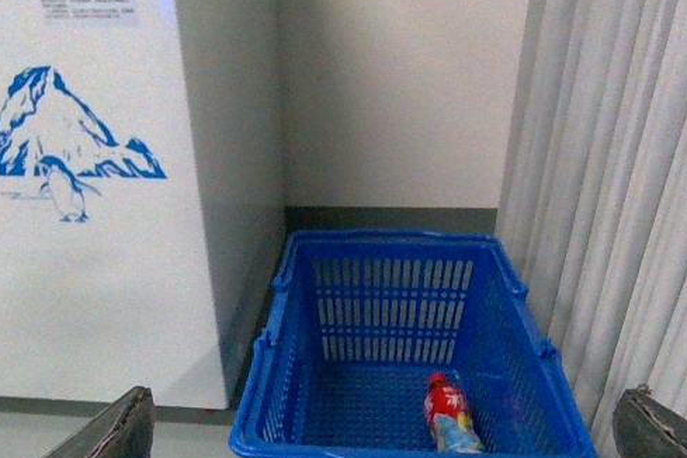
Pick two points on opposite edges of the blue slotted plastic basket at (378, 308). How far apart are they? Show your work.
Physical span ≈ 32.9 cm
Edges: (244, 394), (578, 412)
Apparent span = √((578 - 244)² + (412 - 394)²) = 334 px
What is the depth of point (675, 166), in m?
0.514
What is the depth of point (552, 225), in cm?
82.6
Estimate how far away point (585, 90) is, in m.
0.675
